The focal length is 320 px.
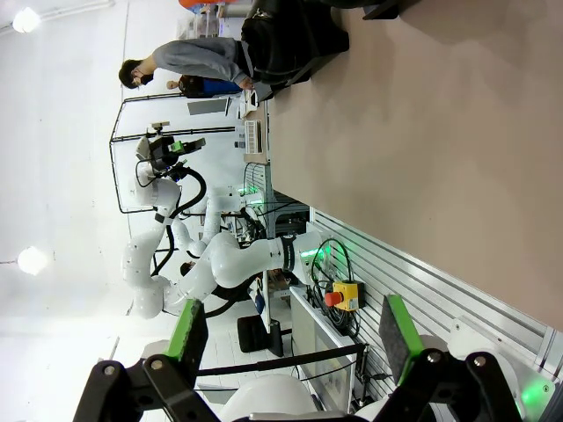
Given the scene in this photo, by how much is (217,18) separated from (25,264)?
213.82 inches

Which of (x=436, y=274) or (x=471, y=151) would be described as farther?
(x=436, y=274)

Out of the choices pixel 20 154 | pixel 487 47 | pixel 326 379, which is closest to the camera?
pixel 487 47

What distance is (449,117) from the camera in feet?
1.061

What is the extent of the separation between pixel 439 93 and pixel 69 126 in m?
5.709

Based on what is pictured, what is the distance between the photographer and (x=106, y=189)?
4641mm

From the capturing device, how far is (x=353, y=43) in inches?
20.17

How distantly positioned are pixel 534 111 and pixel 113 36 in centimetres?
621.2

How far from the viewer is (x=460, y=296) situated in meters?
0.485

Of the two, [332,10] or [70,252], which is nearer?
[332,10]

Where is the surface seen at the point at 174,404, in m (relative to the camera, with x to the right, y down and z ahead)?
(-0.034, 0.058, 0.083)

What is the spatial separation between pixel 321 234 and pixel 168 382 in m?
1.051

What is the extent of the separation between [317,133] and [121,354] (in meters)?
3.762

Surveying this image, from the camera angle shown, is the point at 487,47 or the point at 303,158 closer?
the point at 487,47

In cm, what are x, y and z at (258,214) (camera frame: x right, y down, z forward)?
(-17.9, -2.8, 232.3)

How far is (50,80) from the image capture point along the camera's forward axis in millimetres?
4172

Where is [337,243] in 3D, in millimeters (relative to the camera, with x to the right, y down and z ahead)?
(174, 80, 1001)

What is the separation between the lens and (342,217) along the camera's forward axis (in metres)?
0.645

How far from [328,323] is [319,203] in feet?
1.587

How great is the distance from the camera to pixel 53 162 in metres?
4.321

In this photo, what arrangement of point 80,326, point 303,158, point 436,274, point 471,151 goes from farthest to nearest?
point 80,326, point 303,158, point 436,274, point 471,151

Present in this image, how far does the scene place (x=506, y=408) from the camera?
2.78 inches

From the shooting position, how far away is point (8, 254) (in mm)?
4102
